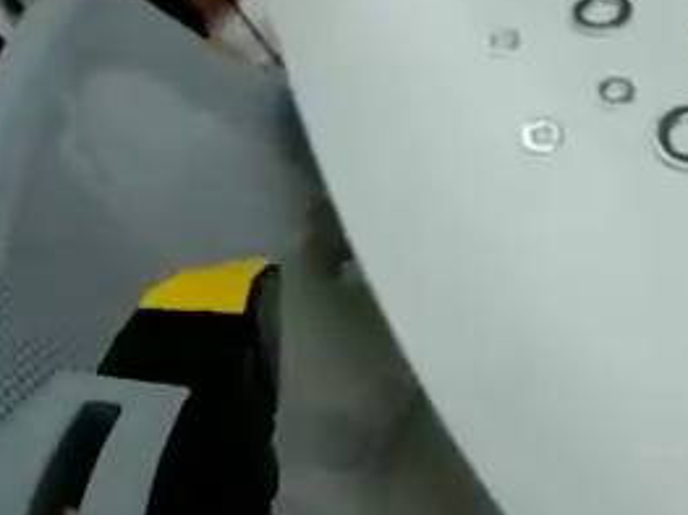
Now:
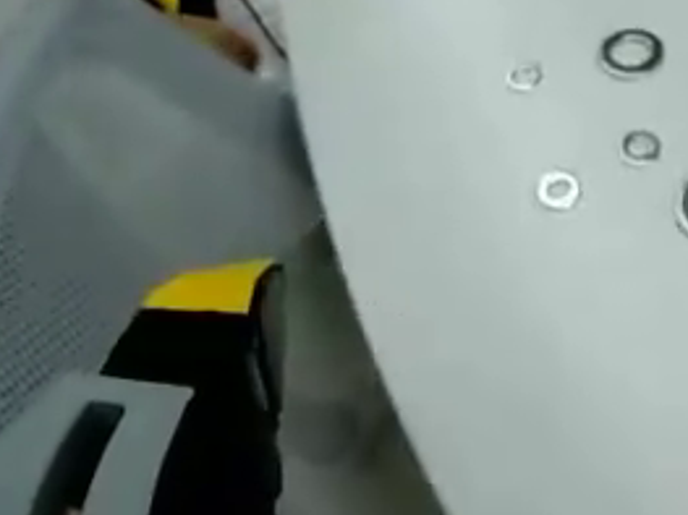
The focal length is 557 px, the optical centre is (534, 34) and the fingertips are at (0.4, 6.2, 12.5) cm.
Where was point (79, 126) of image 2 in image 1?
[81, 129]
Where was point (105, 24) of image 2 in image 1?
[104, 22]
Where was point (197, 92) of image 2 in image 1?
[195, 87]
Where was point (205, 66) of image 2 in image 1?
[202, 60]
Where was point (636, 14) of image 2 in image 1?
out of view
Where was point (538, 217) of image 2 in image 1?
[524, 161]
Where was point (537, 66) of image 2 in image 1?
[514, 32]
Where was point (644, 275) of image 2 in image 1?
[628, 204]
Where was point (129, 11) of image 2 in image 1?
[127, 7]
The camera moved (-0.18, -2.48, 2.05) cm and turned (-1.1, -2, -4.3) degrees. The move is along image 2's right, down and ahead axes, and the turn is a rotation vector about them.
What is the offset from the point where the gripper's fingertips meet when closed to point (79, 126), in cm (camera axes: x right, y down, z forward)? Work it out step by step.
Match in image 1: (81, 129)
Lens distortion: too large to triangulate
Estimated depth: about 20.1 cm
Right of the camera: about -22.1 cm
Down from the camera: about 4.5 cm
From the fingertips = (right, down, depth) - fingertips = (-22.1, 4.5, 20.1) - (0.4, 6.2, 12.5) = (-22.5, -1.7, 7.6) cm
Between the fingers? no
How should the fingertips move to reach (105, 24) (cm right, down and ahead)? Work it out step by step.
Match in image 1: (104, 22)
Lens distortion: too large to triangulate
Estimated depth: about 23.1 cm
Right of the camera: about -22.7 cm
Down from the camera: about -0.5 cm
From the fingertips = (right, down, depth) - fingertips = (-22.7, -0.5, 23.1) - (0.4, 6.2, 12.5) = (-23.1, -6.7, 10.6) cm
Between the fingers? no
